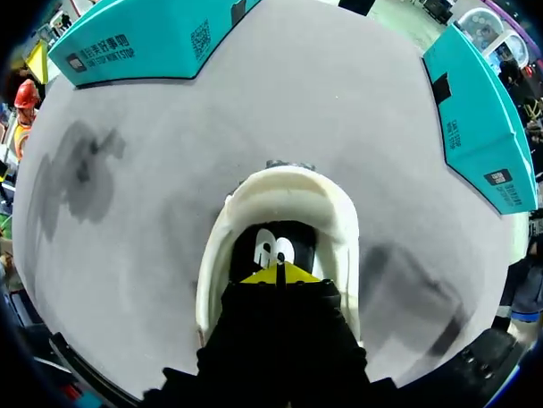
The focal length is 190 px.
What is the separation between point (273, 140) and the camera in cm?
18.2

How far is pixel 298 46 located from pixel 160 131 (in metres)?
0.222

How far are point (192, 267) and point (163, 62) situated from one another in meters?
0.236

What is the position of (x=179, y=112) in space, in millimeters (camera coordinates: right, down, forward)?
(-107, -103, 181)

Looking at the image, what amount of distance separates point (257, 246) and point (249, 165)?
95 millimetres

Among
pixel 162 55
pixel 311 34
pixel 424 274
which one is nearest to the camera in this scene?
pixel 162 55

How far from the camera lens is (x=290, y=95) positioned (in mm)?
191

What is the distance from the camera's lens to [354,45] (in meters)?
0.215

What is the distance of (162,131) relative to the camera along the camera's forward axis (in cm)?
17.7

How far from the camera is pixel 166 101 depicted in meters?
0.182

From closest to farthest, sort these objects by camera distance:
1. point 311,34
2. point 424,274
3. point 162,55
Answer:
point 162,55
point 424,274
point 311,34

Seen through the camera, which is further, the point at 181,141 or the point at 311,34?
the point at 311,34

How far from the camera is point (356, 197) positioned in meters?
0.180

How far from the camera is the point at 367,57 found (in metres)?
0.212

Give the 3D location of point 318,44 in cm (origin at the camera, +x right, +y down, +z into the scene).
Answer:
(6.9, -24.4, 20.8)

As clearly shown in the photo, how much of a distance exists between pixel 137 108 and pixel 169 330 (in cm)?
26.9

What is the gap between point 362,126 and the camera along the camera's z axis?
0.192m

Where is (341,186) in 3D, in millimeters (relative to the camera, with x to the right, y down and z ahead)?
(70, -17, 180)

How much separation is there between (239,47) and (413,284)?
39.3 centimetres

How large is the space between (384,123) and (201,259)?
10.33 inches

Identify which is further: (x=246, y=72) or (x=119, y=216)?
(x=246, y=72)

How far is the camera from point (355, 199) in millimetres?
180

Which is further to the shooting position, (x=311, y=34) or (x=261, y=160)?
(x=311, y=34)
